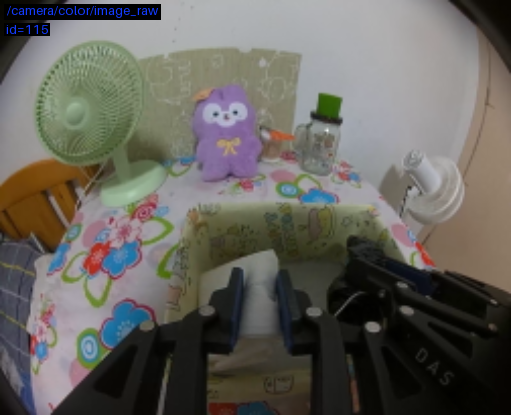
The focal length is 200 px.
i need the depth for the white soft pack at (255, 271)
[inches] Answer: Around 4.9 in.
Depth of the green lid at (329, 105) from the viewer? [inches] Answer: Around 13.0 in.
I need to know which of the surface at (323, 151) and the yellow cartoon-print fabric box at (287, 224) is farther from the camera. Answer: The surface at (323, 151).
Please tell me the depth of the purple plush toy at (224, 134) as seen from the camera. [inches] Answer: Around 13.8 in.
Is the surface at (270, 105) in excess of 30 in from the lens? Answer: Nope.
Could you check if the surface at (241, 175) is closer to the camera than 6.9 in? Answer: Nope.
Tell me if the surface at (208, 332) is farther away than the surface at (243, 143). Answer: Nope.
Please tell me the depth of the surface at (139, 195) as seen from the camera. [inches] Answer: Around 13.4 in.
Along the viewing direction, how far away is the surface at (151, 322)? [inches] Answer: Around 2.6 in.
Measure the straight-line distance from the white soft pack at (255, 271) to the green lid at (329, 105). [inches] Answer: Around 14.6 in.
